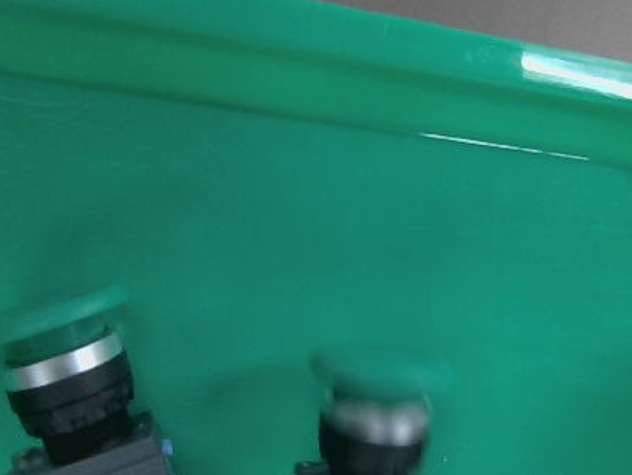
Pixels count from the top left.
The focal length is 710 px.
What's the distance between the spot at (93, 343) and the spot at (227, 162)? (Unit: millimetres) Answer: 66 millimetres
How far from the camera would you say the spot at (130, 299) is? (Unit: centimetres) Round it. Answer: 21 centimetres
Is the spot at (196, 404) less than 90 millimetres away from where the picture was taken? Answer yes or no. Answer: no
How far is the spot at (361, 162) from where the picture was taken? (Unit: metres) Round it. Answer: 0.23 metres
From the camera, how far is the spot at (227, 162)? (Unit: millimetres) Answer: 217 millimetres
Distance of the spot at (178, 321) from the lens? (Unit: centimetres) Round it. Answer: 21 centimetres
